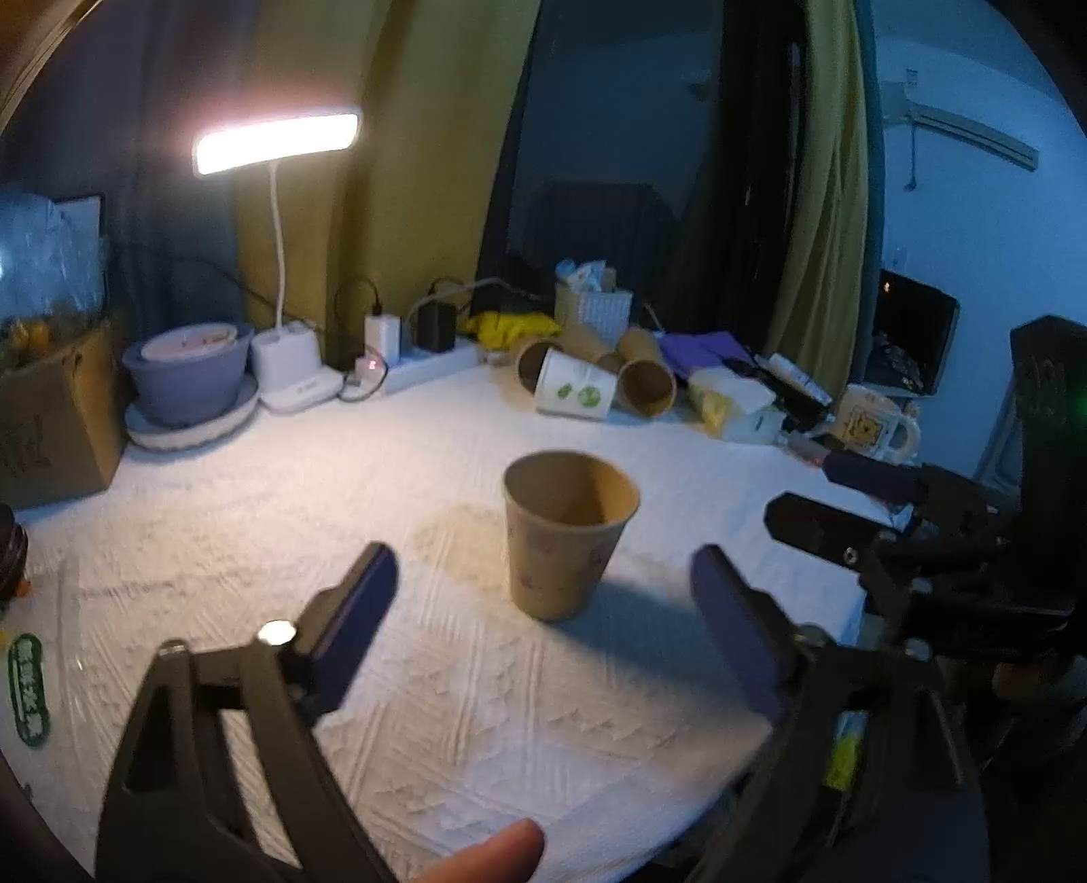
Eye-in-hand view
- In terms of the image's left and right, which way does the mug go to reach the small tan paper cup at 526,354? Format: JSON
- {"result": "left"}
- Is the brown paper cup at 571,504 under 100 millimetres wide? Format: JSON
- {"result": true}
- The white table cloth at 609,725 doesn't move. Which way, right or left, does the mug need to travel in the image to reach it? Format: JSON
- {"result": "left"}
- I need the brown paper cup at 571,504 at the mug. Do I move it left or right in the picture? Format: JSON
- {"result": "right"}
- Tell me if the brown paper cup at 571,504 is up or down from the white table cloth at 609,725 in this photo. Format: JSON
- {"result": "up"}
- Seen from the camera, does the small tan paper cup at 526,354 have to move closer or farther to get over to the brown paper cup at 571,504? Format: JSON
- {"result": "closer"}
- If a person carried the brown paper cup at 571,504 to the white table cloth at 609,725, would they be moving it farther from the camera or closer to the camera? Format: JSON
- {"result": "closer"}
- When the mug is moved to the white table cloth at 609,725, is the motion up or down in the image? Format: JSON
- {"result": "down"}
